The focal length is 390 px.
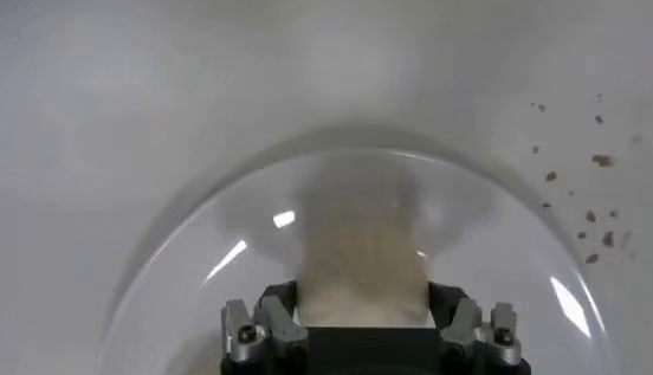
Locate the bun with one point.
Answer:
[357, 257]

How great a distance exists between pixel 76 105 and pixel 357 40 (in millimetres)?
192

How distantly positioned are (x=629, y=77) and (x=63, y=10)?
0.400 metres

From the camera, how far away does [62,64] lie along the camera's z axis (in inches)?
10.34

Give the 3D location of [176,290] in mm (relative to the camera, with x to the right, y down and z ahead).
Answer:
(-90, 62, 235)

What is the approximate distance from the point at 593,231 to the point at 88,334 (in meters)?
0.348

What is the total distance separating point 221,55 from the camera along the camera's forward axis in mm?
267

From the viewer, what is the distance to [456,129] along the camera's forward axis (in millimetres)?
269

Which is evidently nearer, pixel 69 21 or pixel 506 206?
pixel 506 206

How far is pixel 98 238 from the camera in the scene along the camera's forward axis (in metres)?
0.253

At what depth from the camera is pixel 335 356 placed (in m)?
0.146

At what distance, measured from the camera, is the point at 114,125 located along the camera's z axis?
26.0 centimetres

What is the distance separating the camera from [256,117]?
0.264 m

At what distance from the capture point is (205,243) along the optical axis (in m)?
0.236

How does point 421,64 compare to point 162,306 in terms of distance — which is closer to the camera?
point 162,306

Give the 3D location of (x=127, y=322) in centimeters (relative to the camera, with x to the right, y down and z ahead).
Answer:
(-11.6, 7.9, 22.8)

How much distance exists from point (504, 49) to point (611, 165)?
0.376 feet
